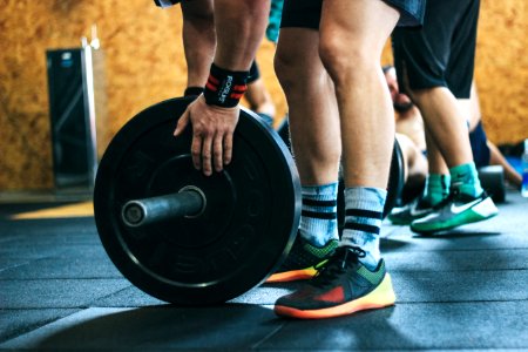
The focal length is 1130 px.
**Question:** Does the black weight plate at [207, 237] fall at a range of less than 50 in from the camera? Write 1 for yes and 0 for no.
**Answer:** 0

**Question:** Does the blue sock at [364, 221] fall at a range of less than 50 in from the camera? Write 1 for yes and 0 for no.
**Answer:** 0

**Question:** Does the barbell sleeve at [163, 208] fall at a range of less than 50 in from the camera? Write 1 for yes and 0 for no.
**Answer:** 0

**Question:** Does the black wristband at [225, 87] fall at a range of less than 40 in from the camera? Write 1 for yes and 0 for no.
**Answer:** 0

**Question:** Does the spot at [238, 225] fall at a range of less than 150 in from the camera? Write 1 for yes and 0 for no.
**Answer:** 1

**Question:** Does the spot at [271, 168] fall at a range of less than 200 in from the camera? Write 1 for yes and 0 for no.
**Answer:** 1

